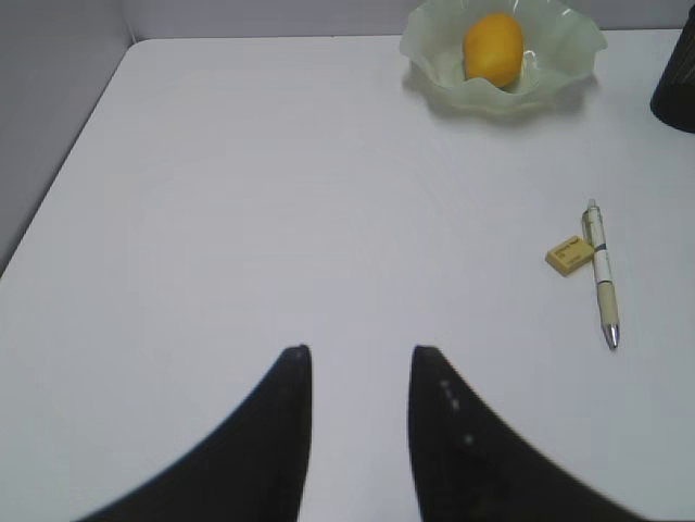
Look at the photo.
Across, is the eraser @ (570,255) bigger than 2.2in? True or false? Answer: false
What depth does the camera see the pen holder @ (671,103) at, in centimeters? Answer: 53
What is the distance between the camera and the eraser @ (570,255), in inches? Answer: 17
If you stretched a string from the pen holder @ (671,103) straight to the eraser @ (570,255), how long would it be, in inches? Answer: 9
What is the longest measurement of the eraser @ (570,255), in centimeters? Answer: 3
